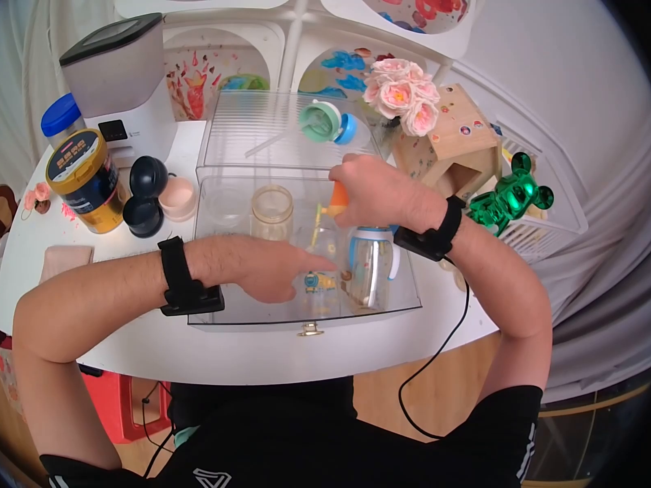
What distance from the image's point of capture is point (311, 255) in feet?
0.968

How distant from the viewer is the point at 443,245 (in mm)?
255

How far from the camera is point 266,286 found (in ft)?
0.754

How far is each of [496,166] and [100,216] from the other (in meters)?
0.861

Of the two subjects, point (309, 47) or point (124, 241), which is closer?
point (124, 241)

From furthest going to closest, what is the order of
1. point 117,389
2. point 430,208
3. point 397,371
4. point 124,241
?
point 397,371, point 117,389, point 124,241, point 430,208

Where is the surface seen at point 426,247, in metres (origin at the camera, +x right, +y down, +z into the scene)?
(0.119, 0.005, 0.279)

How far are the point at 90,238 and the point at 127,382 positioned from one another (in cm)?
44.0

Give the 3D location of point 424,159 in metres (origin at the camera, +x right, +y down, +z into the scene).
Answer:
(0.237, -0.195, 0.531)

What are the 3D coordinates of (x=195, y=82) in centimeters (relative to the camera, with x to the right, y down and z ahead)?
(-35.8, -46.0, 52.8)

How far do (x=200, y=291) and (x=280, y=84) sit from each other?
654mm

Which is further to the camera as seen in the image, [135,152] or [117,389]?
[117,389]

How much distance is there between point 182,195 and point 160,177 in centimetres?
6.8

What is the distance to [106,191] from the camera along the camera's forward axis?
29.8 centimetres

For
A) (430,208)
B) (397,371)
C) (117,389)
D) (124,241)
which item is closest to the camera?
(430,208)

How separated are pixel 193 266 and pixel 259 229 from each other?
0.260 metres

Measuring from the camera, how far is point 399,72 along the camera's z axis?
0.369 meters

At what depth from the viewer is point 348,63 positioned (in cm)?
60.8

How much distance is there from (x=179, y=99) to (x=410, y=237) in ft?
2.391

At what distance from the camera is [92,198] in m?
0.272

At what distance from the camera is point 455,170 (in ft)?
2.058

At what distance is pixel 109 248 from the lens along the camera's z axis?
354mm
